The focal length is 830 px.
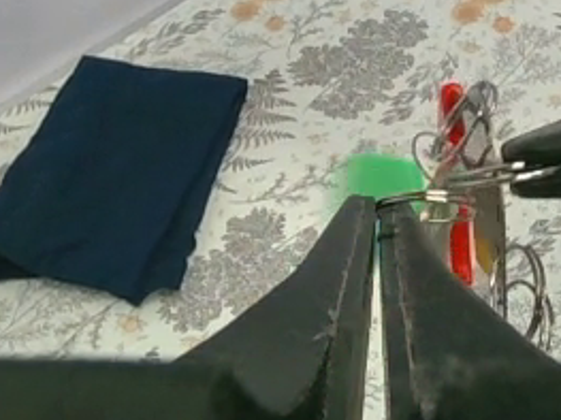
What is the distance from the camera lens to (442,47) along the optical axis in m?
0.753

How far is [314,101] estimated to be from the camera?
0.733 m

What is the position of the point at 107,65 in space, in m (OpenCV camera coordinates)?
(-0.152, -0.131, 0.754)

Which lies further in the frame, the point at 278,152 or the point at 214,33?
the point at 214,33

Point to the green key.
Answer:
(382, 173)

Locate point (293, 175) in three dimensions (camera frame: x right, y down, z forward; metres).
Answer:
(0.012, -0.029, 0.687)

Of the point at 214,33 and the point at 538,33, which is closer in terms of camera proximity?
the point at 538,33

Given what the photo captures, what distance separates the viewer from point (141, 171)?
680 millimetres

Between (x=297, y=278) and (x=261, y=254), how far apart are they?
1.765ft

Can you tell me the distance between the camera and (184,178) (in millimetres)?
675

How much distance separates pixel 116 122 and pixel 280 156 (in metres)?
0.140

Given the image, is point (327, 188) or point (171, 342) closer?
point (171, 342)

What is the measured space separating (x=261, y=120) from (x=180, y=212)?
121mm

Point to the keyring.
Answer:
[466,173]

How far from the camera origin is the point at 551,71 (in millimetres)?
714

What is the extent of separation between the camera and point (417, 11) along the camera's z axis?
78.7 centimetres

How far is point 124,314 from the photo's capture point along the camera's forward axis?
63.3cm

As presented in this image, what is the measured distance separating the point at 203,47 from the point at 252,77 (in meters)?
0.068

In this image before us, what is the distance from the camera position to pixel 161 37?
0.816 meters
